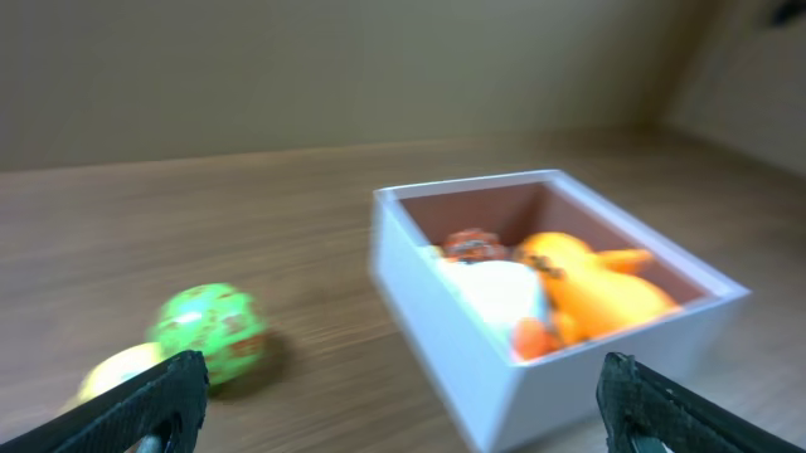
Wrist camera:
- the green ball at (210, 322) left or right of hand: Left
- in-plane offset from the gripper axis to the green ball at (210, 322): 4.6 in left / 3.5 in down
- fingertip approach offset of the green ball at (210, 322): 4.9 in
